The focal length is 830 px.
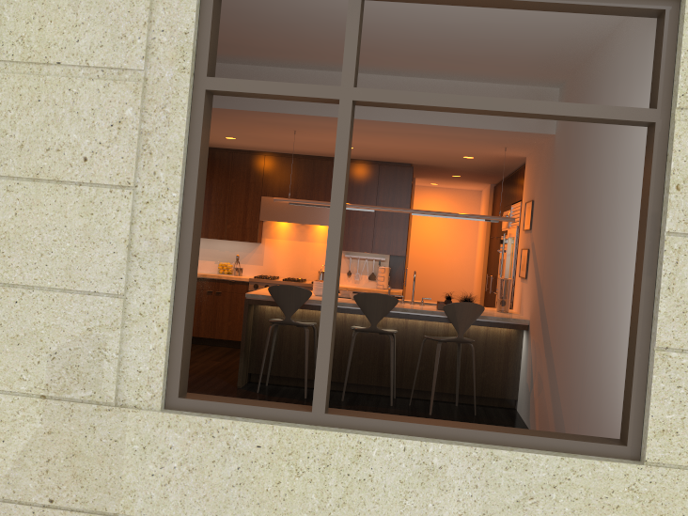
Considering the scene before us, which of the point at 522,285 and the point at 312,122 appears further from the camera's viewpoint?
the point at 522,285

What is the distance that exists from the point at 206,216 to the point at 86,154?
22.9 ft

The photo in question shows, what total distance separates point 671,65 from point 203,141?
7.53 feet

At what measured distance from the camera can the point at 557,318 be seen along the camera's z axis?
6393mm

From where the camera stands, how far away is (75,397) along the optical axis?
4149mm

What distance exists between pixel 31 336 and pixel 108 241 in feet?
2.04

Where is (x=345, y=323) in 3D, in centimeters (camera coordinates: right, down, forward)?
(1, 65, 827)

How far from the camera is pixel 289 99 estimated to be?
420cm

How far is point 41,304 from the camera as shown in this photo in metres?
4.17

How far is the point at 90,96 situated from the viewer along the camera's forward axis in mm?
4127

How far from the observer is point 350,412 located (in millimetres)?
4180

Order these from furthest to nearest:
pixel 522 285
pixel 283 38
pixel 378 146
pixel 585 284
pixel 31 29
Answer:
1. pixel 378 146
2. pixel 522 285
3. pixel 283 38
4. pixel 585 284
5. pixel 31 29

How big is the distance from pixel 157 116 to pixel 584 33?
2930 millimetres

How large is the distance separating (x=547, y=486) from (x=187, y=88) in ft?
8.43

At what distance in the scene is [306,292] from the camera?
7.77 metres

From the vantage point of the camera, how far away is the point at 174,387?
4.17 metres

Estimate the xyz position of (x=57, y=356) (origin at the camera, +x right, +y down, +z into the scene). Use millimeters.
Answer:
(-1419, 489, 4160)

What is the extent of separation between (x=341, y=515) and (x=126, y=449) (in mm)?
1100

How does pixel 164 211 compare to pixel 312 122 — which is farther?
pixel 312 122

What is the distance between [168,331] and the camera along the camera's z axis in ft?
13.6

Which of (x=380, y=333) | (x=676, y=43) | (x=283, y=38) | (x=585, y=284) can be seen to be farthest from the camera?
(x=380, y=333)

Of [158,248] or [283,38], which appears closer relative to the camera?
[158,248]

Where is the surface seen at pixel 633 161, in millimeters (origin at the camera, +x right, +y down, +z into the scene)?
(1582, -529, 4522)
